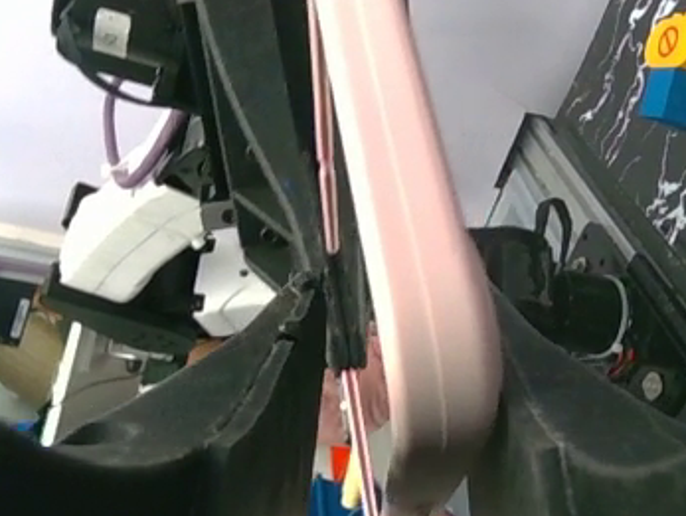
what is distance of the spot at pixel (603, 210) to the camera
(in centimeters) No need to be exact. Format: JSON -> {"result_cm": 66}
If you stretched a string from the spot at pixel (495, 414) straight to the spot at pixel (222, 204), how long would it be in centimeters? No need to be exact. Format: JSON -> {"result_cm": 20}
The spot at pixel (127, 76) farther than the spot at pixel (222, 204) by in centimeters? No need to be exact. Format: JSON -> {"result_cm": 6}
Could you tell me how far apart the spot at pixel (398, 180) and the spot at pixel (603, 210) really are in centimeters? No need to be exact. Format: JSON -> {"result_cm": 61}
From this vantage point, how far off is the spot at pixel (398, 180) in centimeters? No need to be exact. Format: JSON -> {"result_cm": 9}
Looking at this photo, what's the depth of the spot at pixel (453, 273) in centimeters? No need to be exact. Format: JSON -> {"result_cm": 9}
